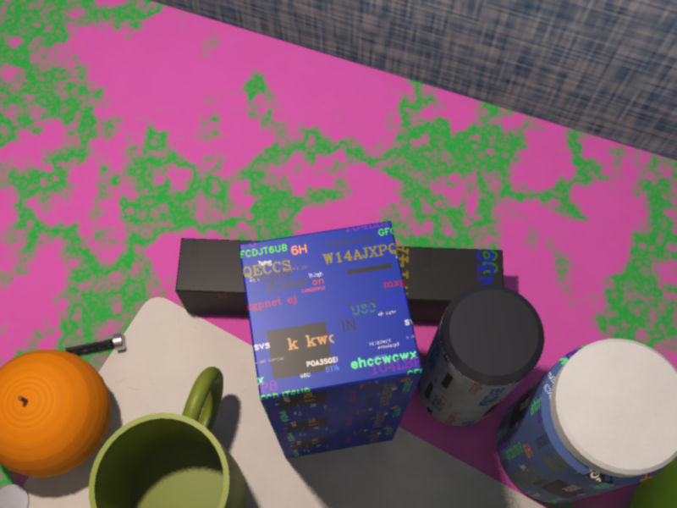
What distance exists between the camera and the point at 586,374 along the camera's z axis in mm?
400

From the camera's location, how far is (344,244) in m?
0.369

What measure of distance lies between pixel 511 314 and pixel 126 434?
0.218m

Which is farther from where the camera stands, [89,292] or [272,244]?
[89,292]

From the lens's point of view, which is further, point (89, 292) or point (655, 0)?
point (655, 0)

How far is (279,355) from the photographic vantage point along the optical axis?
1.152 ft

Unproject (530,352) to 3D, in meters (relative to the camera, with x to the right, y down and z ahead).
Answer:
(0.096, 0.049, 0.417)

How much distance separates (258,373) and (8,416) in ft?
0.653

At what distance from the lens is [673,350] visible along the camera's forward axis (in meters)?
0.555

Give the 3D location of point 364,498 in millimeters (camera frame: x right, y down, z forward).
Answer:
(16, 153, 521)

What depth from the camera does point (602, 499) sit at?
521mm

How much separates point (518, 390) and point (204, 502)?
21.3 cm

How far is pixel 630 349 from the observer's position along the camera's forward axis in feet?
1.328

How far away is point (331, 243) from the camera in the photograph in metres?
0.369

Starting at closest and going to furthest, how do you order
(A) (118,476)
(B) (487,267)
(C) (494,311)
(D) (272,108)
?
(C) (494,311) < (A) (118,476) < (B) (487,267) < (D) (272,108)

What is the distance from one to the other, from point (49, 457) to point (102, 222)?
17.8cm

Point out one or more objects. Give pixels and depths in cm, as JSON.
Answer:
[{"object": "jar", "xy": [592, 422], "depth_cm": 39.2}, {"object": "can", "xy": [479, 354], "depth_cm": 41.7}]

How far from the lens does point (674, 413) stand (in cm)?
39.4
